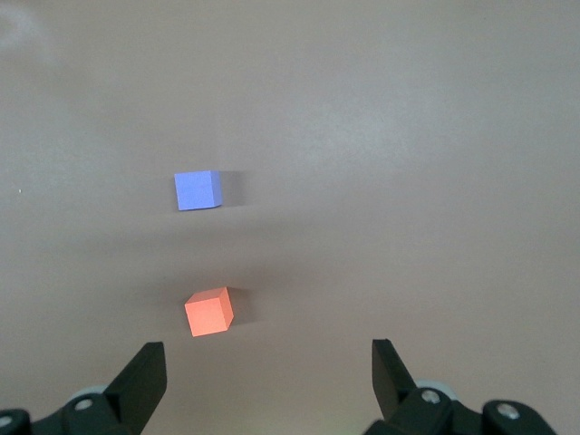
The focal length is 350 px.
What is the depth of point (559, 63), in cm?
58.1
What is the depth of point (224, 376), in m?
0.678
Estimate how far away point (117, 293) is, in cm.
66.0
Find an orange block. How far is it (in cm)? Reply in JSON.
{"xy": [209, 313], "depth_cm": 59.7}
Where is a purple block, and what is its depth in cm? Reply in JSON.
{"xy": [197, 190], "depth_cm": 57.0}
